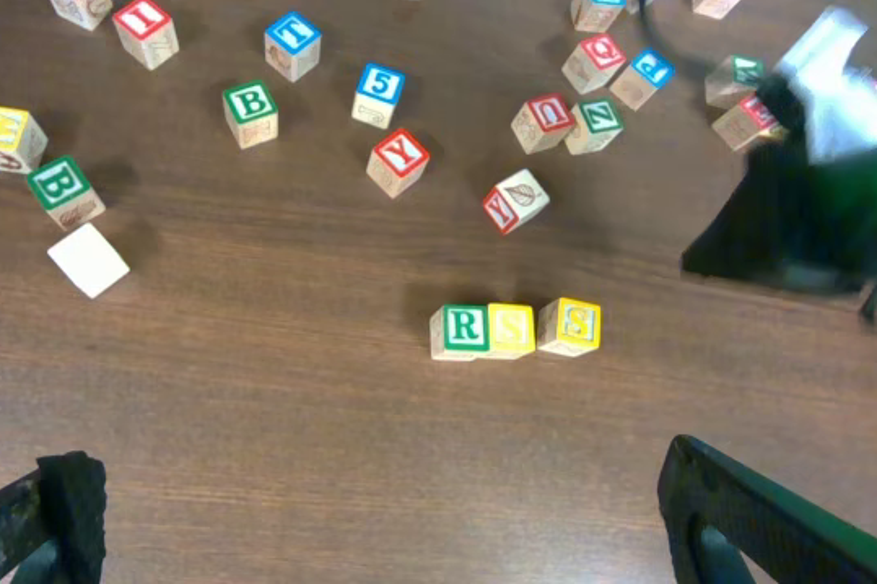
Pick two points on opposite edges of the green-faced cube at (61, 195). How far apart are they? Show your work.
Actual size ≈ 3.0 cm
Opposite edges: (44, 207), (86, 179)
Size in pixels = √((86 - 44)² + (207 - 179)²) = 50 px
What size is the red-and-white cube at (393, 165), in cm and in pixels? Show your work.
Actual size ≈ 4.1 cm
Opposite edges: (376, 183), (418, 141)
Size in pixels = √((418 - 376)² + (183 - 141)²) = 59 px
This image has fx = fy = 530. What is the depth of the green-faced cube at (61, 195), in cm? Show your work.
Distance from the camera = focal length × actual size / size in pixels = 530 × 3.0 / 50 = 31.8 cm
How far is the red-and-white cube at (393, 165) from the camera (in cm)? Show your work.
Distance from the camera = focal length × actual size / size in pixels = 530 × 4.1 / 59 = 36.8 cm
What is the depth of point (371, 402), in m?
0.345
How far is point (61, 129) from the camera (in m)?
0.372
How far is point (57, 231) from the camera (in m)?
0.349
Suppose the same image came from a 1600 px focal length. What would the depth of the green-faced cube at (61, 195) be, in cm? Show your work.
Distance from the camera = focal length × actual size / size in pixels = 1600 × 3.0 / 50 = 96.0 cm
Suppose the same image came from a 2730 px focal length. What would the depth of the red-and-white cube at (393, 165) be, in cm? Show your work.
Distance from the camera = focal length × actual size / size in pixels = 2730 × 4.1 / 59 = 189.7 cm
